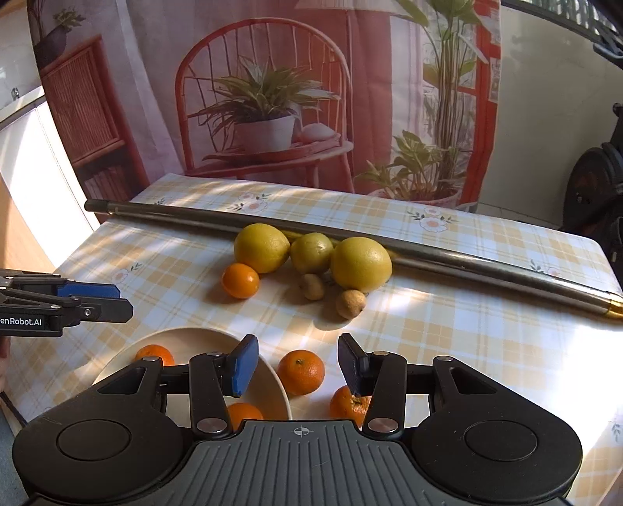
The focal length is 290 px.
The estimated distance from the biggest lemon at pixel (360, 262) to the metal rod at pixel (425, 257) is 8 centimetres.
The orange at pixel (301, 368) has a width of 4 centimetres.
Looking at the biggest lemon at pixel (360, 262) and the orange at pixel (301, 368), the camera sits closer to the orange.
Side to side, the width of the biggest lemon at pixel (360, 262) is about 6 centimetres.
